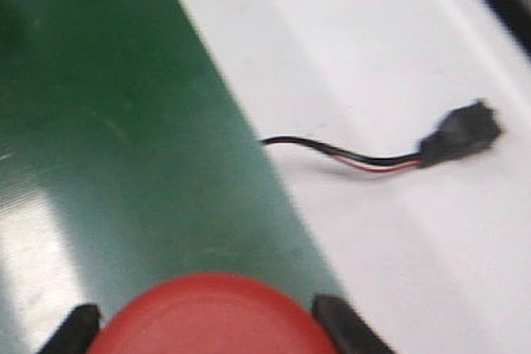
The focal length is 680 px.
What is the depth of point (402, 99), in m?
0.327
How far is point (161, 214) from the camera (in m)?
0.215
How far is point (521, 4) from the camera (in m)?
0.351
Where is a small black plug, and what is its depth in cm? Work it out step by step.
Location: (467, 131)
Opposite edges: (418, 149), (494, 119)
Size in the image = √((494 - 418)² + (149 - 119)²) = 82 px
Actual size ≈ 3.7 cm
Depth = focal length × actual size / size in the image = 680 × 3.7 / 82 = 30.7 cm
